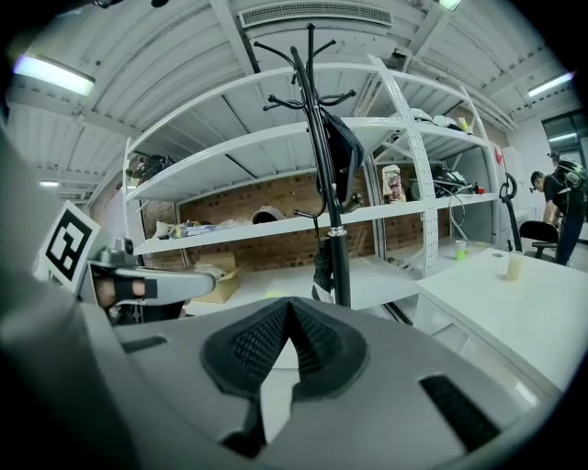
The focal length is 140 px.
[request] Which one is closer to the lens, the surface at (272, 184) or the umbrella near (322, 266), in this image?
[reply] The umbrella near (322, 266)
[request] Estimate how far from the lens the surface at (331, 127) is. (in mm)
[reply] 348 millimetres
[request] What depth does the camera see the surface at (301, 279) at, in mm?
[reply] 963 millimetres
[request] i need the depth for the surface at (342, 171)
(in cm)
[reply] 40.0 centimetres
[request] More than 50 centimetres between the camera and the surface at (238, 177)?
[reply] Yes
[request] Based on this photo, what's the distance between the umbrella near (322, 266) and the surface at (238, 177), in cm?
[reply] 100.8 centimetres
